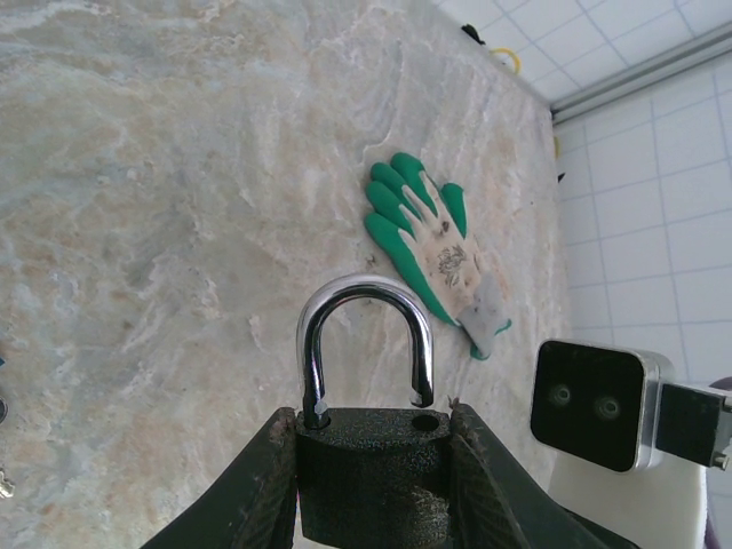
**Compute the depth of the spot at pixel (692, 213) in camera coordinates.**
Its depth is about 61.1 centimeters.

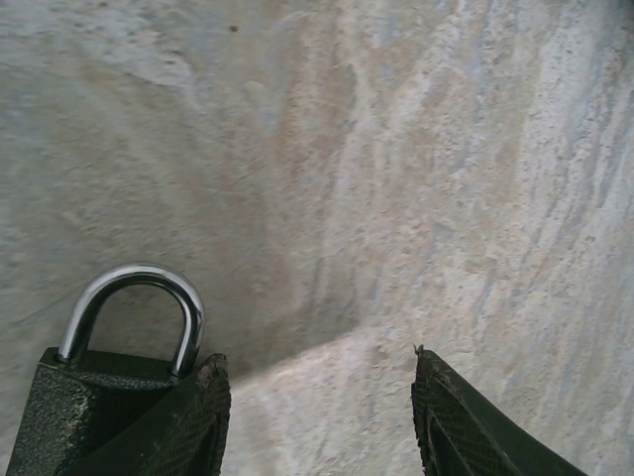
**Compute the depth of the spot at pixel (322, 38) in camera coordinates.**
Its depth is about 9.2 centimeters.

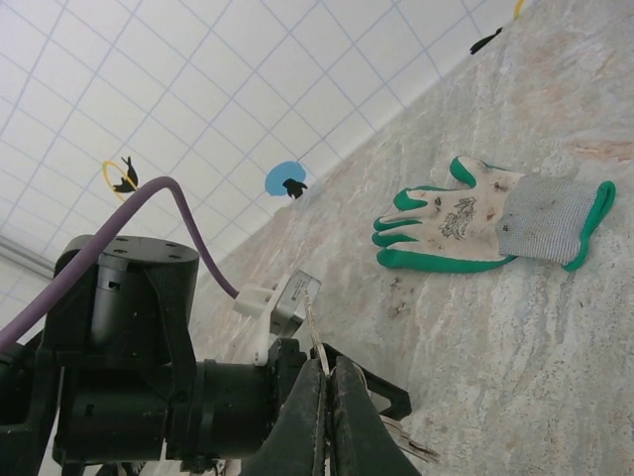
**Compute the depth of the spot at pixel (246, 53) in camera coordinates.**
Its depth is about 58.9 centimeters.

